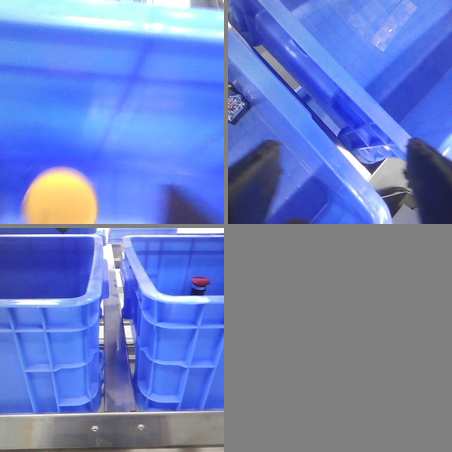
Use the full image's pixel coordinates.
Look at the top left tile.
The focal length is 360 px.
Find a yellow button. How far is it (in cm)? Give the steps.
Pixel: (59, 207)
Edges: (22, 207), (97, 207)
Apparent span = 97 - 22 = 75 px
Actual span ~ 3.9 cm
Depth = focal length * actual span / apparent span = 360 * 3.9 / 75 = 18.7 cm
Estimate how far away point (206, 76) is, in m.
0.153
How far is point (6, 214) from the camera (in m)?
0.250
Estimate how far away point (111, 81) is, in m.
0.160
